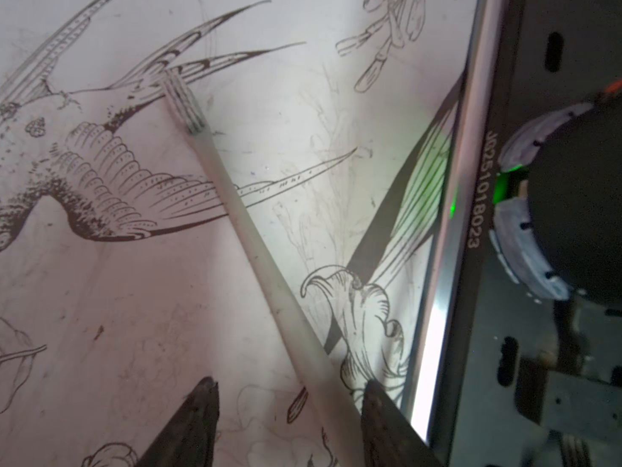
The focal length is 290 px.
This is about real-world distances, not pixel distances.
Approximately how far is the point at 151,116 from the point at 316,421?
128mm

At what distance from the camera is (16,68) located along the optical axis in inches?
4.15

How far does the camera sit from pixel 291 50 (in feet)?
0.392

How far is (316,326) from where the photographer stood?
11.1 centimetres

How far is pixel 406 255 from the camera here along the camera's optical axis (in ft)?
0.383

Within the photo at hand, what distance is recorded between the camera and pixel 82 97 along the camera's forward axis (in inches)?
4.24

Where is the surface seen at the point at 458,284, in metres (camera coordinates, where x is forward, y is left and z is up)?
(0.112, -0.055, -0.018)

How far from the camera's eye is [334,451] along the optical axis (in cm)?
10.7

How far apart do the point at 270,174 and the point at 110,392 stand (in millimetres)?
97

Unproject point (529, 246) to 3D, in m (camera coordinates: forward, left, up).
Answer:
(0.098, -0.070, -0.004)

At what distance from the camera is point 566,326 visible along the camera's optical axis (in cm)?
10.4

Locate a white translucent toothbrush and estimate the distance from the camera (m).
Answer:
(245, 231), 0.111 m

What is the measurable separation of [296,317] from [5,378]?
0.353 ft

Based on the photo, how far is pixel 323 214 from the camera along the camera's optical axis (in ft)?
0.376

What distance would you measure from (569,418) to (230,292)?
0.391 ft

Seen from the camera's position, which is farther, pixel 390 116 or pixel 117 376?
pixel 390 116
